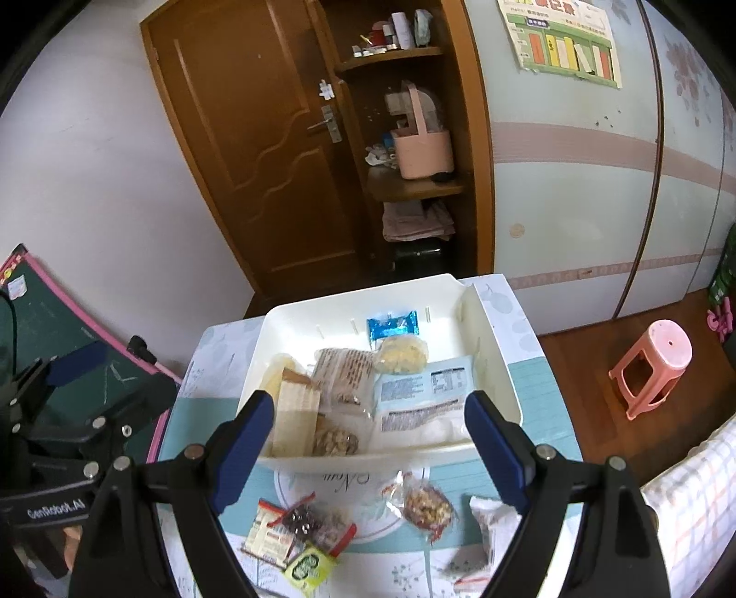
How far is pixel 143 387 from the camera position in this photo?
0.09 m

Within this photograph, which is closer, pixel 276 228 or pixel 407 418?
pixel 407 418

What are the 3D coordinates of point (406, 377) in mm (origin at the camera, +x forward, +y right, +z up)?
(353, 49, -78)

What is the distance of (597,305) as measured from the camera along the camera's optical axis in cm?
95.6

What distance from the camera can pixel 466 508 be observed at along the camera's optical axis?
24.2 cm

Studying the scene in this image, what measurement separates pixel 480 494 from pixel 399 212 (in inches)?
43.01

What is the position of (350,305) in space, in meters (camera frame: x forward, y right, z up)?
(0.422, -0.028, 0.018)

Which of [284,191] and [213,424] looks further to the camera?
[284,191]

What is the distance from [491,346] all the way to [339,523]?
27.2cm

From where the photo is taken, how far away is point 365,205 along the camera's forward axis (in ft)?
4.43

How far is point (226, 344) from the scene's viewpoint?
20.92 inches

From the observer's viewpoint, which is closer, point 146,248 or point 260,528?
point 260,528

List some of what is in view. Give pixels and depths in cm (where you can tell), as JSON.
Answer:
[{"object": "tan paper-wrapped block", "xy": [296, 420], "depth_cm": 31.8}, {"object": "pink plastic stool", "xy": [653, 368]}, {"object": "shiny blue wrapper", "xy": [393, 324], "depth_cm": 42.1}, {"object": "pale blue flat pouch", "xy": [423, 386], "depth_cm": 33.5}, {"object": "yellowish pastry bag", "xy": [400, 354], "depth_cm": 34.9}, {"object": "white plastic storage bin", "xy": [368, 453]}]

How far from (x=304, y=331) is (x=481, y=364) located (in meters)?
0.28

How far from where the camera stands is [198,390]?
0.46 meters

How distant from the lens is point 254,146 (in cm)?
110.7

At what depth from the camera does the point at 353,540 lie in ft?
0.79

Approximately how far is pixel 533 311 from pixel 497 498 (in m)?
0.94
